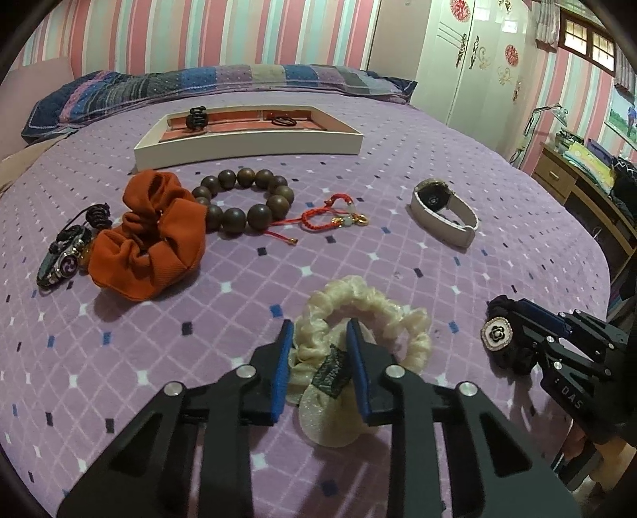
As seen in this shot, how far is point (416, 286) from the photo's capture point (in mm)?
163

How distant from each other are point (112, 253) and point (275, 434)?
127mm

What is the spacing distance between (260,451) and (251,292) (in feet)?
0.29

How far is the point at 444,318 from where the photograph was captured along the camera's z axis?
0.15 meters

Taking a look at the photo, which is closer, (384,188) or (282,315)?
(282,315)

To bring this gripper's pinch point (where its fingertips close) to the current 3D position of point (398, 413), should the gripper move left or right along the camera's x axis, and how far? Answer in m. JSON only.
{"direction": "right", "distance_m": 0.024}

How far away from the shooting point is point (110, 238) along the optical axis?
0.359 feet

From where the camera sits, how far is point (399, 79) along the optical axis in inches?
47.07

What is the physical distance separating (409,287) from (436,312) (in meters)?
0.03

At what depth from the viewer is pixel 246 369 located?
7.6 cm

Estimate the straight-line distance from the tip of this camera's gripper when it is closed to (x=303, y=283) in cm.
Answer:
3.2

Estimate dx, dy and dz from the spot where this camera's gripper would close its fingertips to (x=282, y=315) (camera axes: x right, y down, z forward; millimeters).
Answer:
(-20, -5, 3)

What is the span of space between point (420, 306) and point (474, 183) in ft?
1.20

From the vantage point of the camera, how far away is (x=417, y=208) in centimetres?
22.6

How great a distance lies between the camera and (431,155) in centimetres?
45.2

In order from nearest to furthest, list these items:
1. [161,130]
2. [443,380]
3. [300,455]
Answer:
1. [300,455]
2. [443,380]
3. [161,130]

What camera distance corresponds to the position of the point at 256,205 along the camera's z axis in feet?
0.59

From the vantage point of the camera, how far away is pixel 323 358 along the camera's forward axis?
0.10 meters

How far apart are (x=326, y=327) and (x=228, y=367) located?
5.3 cm

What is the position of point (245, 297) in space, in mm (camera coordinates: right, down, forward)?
(-43, 21, 139)

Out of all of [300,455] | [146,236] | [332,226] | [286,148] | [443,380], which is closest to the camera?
[300,455]

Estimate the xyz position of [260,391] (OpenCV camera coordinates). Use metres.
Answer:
(-0.019, 0.042, 0.070)

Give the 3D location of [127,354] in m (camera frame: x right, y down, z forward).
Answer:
(-0.104, 0.051, 0.096)

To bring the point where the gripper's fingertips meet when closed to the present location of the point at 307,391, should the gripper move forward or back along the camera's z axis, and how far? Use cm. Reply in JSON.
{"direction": "back", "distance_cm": 3.5}

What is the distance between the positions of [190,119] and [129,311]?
16.14 inches

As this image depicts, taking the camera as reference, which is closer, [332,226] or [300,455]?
[300,455]

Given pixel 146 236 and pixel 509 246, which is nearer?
pixel 146 236
